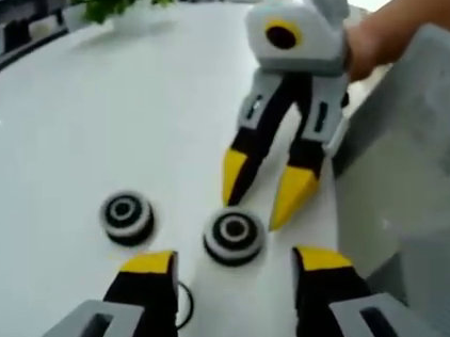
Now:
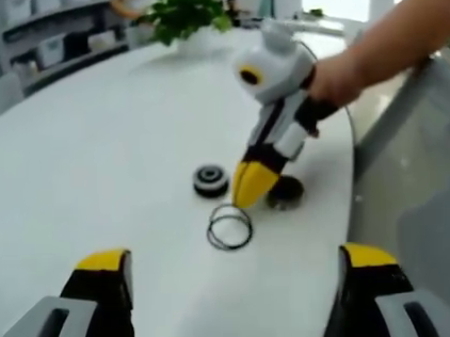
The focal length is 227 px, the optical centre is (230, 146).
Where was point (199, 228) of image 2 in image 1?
hidden
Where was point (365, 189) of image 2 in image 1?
[349, 198]
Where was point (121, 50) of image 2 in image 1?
[61, 34]
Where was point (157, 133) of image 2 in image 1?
[70, 139]
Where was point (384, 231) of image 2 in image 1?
[382, 263]
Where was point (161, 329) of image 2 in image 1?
out of view
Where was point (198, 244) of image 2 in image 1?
hidden
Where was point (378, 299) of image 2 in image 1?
on the gripper
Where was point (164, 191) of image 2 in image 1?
[73, 233]
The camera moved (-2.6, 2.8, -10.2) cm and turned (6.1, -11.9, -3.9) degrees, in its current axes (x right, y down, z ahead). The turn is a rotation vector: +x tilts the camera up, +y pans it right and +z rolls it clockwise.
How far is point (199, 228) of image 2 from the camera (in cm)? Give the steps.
In image 1: hidden, so can't triangulate
Depth by eye ≈ 22.7 cm
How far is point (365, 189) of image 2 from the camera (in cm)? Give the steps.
In image 1: (349, 198)
Lens distortion: too large to triangulate
Depth by eye ≈ 28.8 cm
